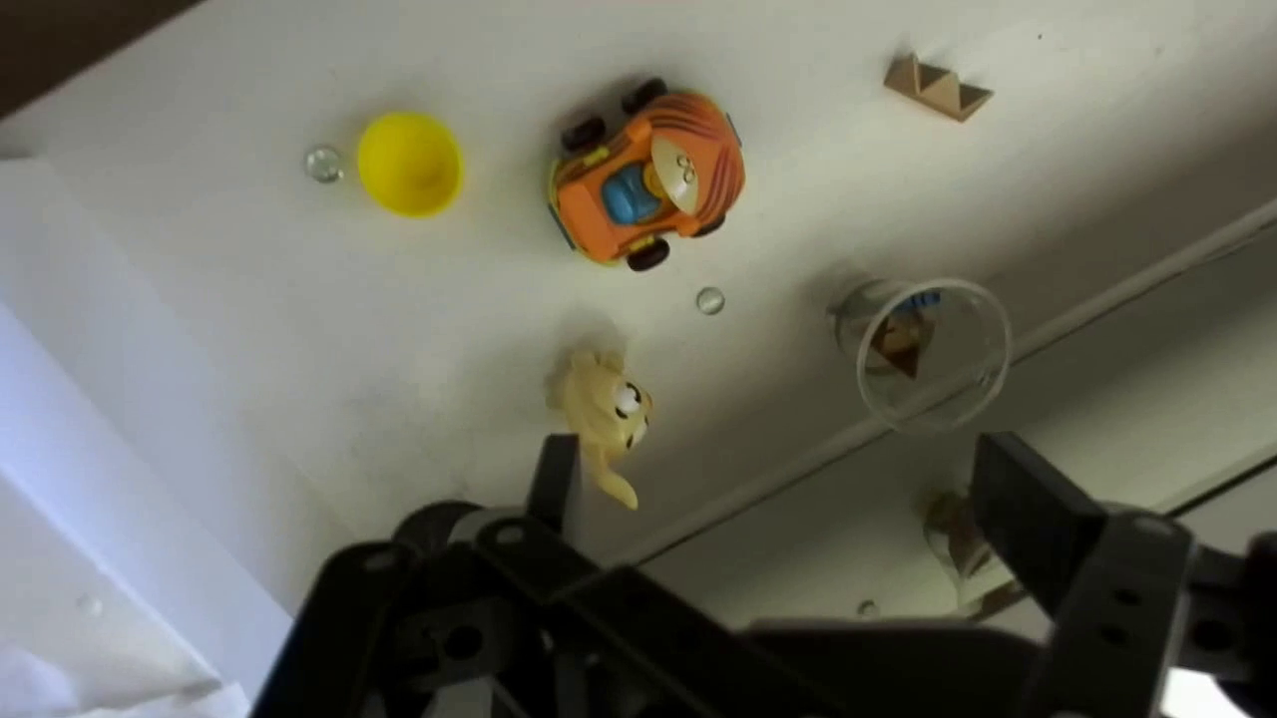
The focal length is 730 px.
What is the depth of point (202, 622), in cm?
33.0
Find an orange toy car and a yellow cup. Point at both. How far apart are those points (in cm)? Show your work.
Orange toy car: at (648, 179), depth ≈ 42.5 cm
Yellow cup: at (411, 166), depth ≈ 44.8 cm
Gap across the image ≈ 14.6 cm
Depth gap = 44.8 - 42.5 = 2.3 cm
Distance = sqrt(gap across the image^2 + depth gap^2) = sqrt(14.6^2 + 2.3^2) = 14.8 cm
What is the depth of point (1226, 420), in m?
0.526
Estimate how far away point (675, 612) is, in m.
0.090
